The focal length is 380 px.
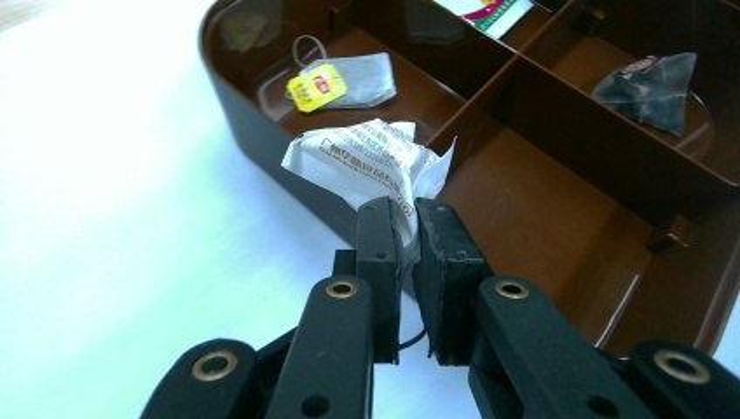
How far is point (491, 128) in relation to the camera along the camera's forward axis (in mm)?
235

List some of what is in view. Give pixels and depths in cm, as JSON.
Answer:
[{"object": "brown compartment tray", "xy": [555, 199], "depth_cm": 21.6}, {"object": "white printed sachet", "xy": [376, 152], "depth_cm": 9.9}, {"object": "dark pyramid tea bag", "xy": [650, 79], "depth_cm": 22.7}, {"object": "yellow tag", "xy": [339, 84], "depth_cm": 23.1}]

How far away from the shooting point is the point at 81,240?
0.624 feet

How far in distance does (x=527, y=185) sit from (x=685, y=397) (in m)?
0.180

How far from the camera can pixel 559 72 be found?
0.262 metres

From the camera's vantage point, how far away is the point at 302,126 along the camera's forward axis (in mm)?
225

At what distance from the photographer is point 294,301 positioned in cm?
18.5

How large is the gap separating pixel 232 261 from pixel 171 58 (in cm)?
14.8

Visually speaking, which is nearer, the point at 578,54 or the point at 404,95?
the point at 404,95

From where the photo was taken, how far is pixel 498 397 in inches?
2.65

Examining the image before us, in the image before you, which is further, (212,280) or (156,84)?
(156,84)

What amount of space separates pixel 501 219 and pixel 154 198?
0.189 metres

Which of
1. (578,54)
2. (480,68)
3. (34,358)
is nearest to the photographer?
(34,358)

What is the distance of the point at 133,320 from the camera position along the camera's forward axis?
17.6 centimetres

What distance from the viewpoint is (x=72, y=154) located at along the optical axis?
21.0 cm

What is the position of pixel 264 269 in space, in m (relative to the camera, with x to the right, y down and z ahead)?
(-0.053, 0.031, 0.191)

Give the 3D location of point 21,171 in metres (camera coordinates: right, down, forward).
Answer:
(-0.188, -0.020, 0.203)

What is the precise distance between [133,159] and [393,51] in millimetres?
175
